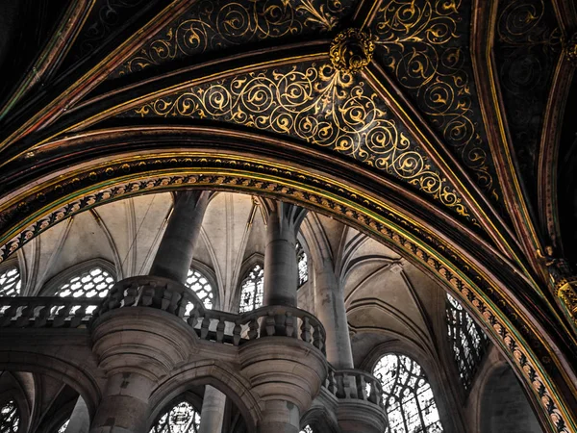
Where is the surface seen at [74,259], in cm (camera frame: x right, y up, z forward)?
(-641, -128, 1574)

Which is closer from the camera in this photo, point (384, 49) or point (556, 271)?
point (556, 271)

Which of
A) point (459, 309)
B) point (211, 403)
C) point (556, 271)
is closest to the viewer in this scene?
point (556, 271)

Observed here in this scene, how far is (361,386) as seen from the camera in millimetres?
9375

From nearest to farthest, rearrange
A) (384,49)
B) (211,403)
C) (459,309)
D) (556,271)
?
(556,271) → (384,49) → (211,403) → (459,309)

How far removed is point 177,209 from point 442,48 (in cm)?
548

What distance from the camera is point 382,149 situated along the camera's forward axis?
25.7ft

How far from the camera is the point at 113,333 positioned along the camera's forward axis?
277 inches

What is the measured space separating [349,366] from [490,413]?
3477mm

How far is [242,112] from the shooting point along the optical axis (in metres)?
7.51

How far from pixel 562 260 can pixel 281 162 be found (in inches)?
151

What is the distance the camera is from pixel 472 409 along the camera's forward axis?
11461 mm

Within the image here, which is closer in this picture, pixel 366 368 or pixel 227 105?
pixel 227 105

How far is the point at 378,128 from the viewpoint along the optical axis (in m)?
7.80

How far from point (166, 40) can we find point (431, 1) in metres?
3.55

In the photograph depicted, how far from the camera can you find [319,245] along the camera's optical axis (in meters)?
12.7

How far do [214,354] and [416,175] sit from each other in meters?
4.02

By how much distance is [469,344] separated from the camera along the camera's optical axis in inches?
479

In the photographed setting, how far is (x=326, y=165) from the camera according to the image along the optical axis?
7.71 meters

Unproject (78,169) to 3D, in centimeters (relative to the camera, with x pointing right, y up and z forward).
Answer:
(-245, 54, 613)

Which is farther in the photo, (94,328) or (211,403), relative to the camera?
(211,403)

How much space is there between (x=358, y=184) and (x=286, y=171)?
107cm

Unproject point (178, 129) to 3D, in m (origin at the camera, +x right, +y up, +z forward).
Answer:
(-1.49, 1.17, 7.09)
